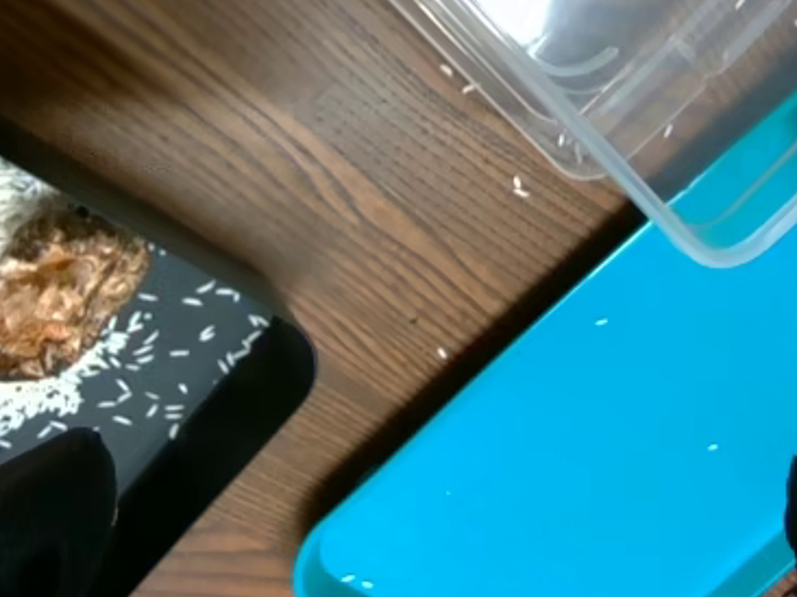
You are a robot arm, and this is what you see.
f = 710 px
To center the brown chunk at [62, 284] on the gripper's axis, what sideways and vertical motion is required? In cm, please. Left: 12.0 centimeters, down: 4.2 centimeters
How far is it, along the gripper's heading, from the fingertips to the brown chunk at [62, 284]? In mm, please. 115 millimeters
